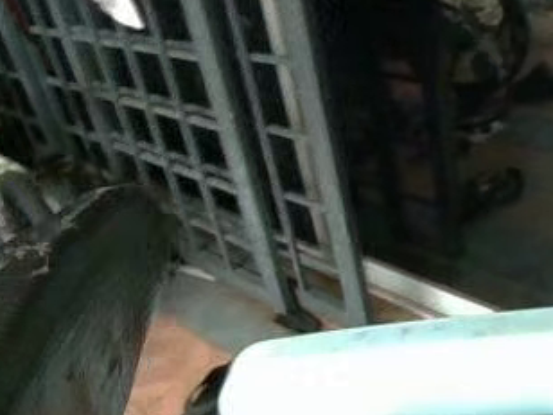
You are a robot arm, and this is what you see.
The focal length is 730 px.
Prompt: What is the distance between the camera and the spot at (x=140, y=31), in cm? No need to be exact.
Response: 144 centimetres

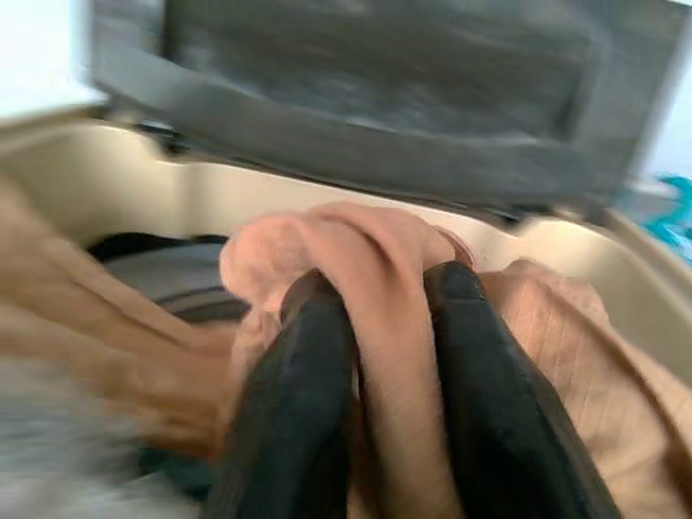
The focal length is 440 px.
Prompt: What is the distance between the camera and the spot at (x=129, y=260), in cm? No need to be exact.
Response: 41 centimetres

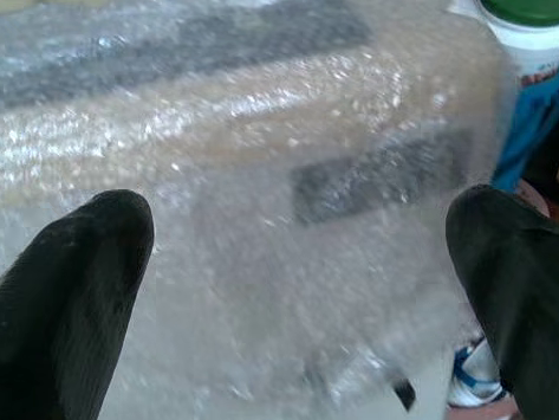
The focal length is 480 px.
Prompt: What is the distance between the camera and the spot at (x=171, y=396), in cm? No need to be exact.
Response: 35 centimetres

